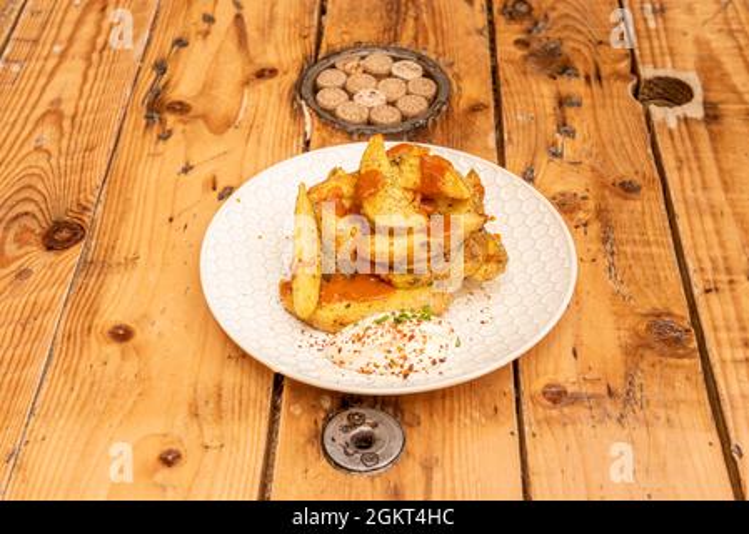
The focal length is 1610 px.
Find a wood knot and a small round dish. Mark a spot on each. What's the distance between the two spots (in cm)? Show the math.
Wood knot: at (668, 336), depth ≈ 102.4 cm
Small round dish: at (474, 311), depth ≈ 100.9 cm
Gap across the image ≈ 12.5 cm
Depth gap = 102.4 - 100.9 = 1.5 cm
Total distance = √(gap across the image² + depth gap²) = √(12.5² + 1.5²) = 12.6 cm
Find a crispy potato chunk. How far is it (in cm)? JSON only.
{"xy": [384, 189], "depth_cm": 98.3}
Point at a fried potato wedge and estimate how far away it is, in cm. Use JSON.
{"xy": [367, 306], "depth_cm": 98.7}
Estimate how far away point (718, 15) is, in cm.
136.6
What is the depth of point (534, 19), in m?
1.36
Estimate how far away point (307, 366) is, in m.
0.96
